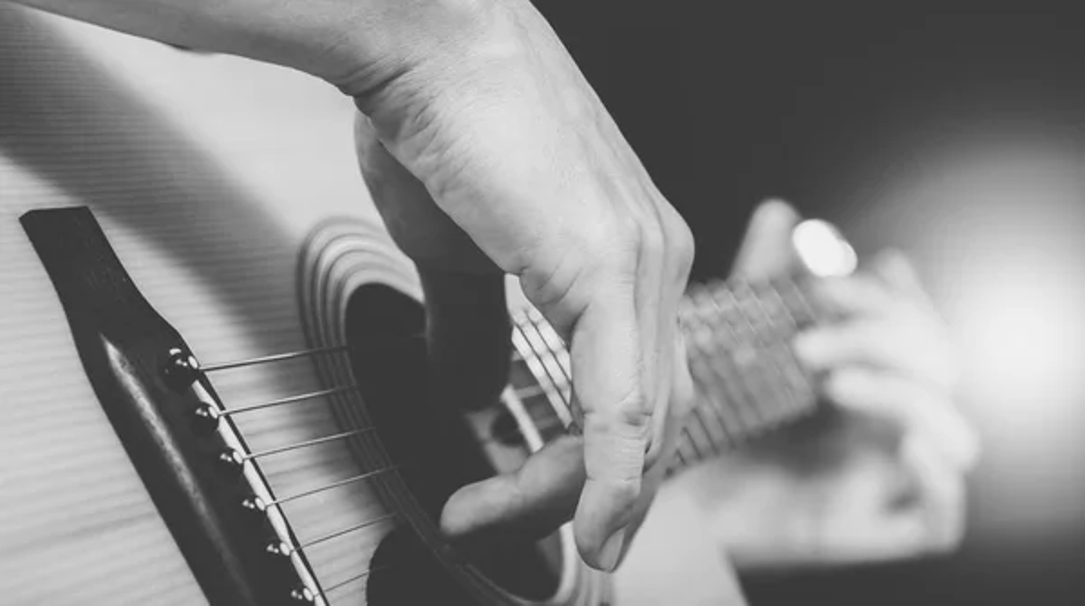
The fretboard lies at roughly 89.1 centimeters from the camera.
